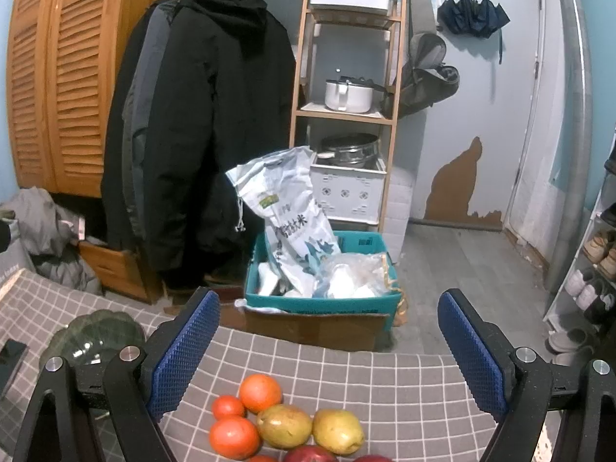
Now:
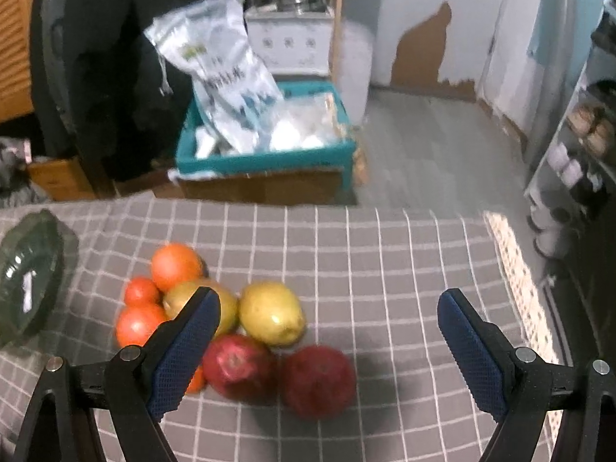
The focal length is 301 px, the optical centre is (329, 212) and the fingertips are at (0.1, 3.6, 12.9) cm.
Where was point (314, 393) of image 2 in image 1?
out of view
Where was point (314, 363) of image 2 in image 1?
out of view
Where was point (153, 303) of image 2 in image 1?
[241, 417]
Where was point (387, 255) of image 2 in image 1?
[425, 391]
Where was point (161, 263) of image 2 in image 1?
[251, 388]
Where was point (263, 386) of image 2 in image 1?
out of view
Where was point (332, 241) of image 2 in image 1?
[384, 381]
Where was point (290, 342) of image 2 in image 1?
[351, 453]
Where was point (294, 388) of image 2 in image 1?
out of view
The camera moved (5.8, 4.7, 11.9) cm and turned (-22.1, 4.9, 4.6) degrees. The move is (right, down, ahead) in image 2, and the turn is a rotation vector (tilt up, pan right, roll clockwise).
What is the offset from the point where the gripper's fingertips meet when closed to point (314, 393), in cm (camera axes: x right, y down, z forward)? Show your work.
Match in image 1: out of view, so can't triangulate
Depth by eye ≈ 22.0 cm
Right of the camera ≈ -1.3 cm
Down from the camera ≈ 15.3 cm
Offset = (right, down, depth) − fingertips = (-1.3, 15.3, 22.0) − (0.1, 3.6, 12.9) = (-1.4, 11.7, 9.1) cm
Between the fingers? no
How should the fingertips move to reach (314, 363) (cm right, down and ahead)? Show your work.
Match in image 1: out of view, so can't triangulate
Depth by eye ≈ 23.7 cm
Right of the camera ≈ -1.4 cm
Down from the camera ≈ 13.1 cm
Offset = (right, down, depth) − fingertips = (-1.4, 13.1, 23.7) − (0.1, 3.6, 12.9) = (-1.5, 9.5, 10.8) cm
Between the fingers? no
